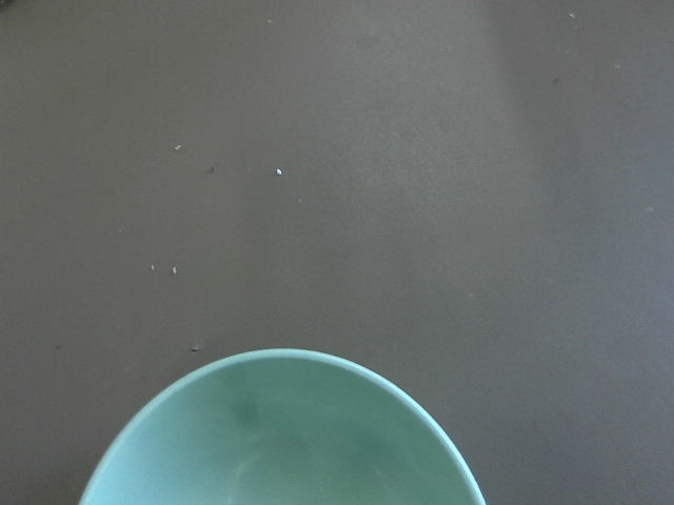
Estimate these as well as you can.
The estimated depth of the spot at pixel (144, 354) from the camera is 23.0 cm.
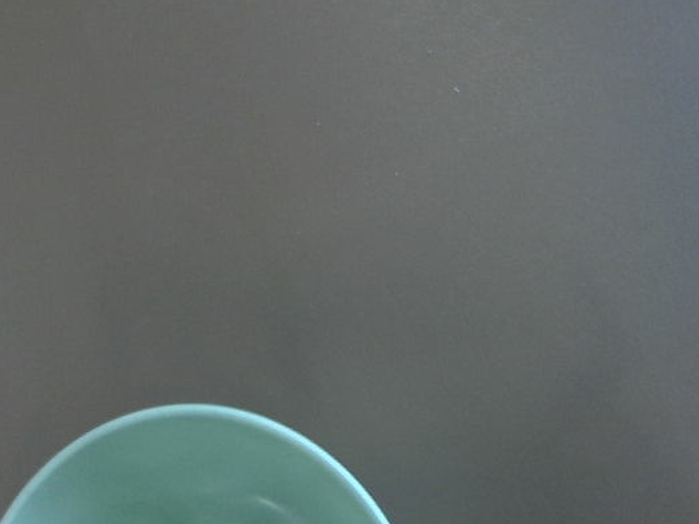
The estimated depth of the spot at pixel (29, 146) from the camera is 29.4 cm.
